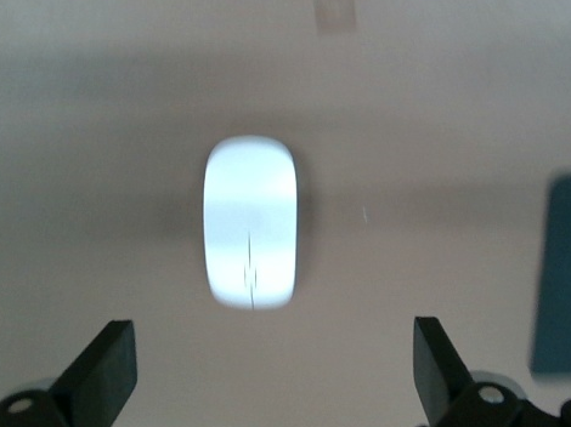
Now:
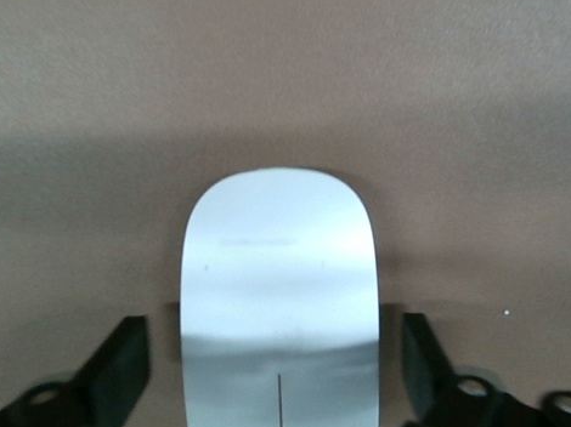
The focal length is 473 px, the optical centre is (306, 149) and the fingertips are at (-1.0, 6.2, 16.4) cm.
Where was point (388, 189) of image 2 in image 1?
[307, 154]
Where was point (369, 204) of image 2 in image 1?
[297, 163]
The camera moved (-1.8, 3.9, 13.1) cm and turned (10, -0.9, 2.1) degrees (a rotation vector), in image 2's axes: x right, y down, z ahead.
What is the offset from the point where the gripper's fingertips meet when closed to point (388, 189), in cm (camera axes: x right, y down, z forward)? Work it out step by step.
Match in image 1: (307, 154)
Lens distortion: small
Corrected for the turn = (307, 154) rotated by (-10, 0.9, -2.1) degrees = (316, 237)
Shift in x = 316 - 388 = -72 px
Pixels from centre = 316 - 306 = 10 px
Depth = (focal length * move right - pixels from centre * move ahead) / shift = (473 * (-1.8) - 10 * 13.1) / (-72) = (-851.4 - 131) / (-72) = -982.4 / (-72) = 13.6 cm
Right of the camera = (x - centre x) * depth / focal length = (388 - 306) * 13.6 / 473 = 2.4 cm
Down from the camera = (y - centre y) * depth / focal length = (189 - 149) * 13.6 / 473 = 1.2 cm
From the fingertips = (right, down, depth) - fingertips = (2.4, 1.2, 13.6) - (-1.0, 6.2, 16.4) = (3.4, -5.0, -2.8) cm
Would closing now pinch that exact spot? no
